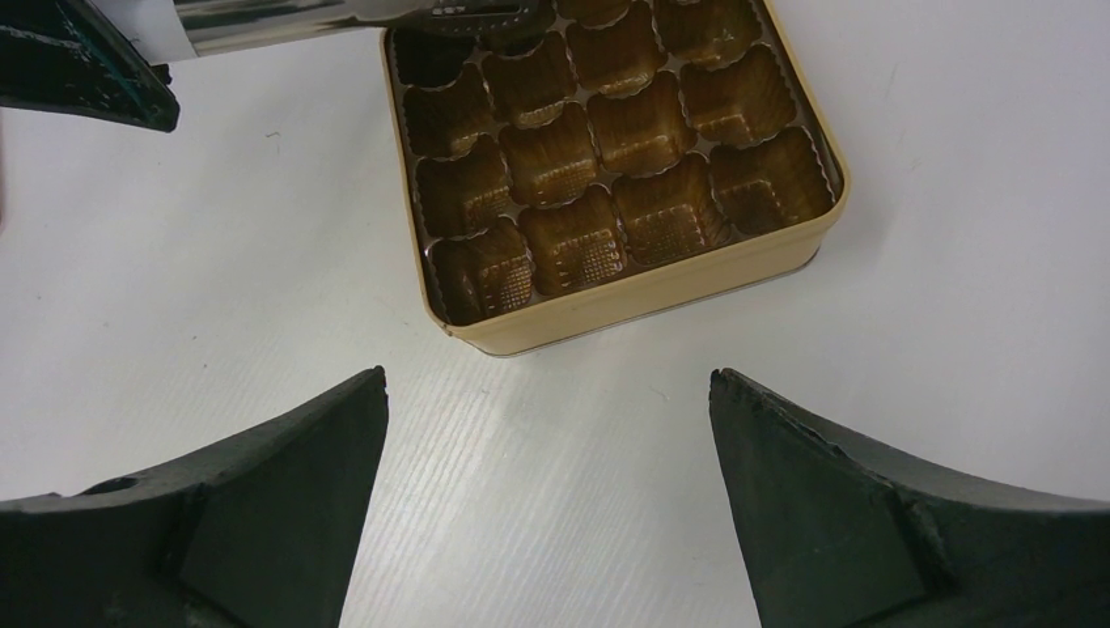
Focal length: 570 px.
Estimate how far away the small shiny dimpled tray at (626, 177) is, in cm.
24.7
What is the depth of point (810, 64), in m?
0.294
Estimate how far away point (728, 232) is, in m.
0.229
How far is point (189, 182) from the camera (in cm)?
36.9
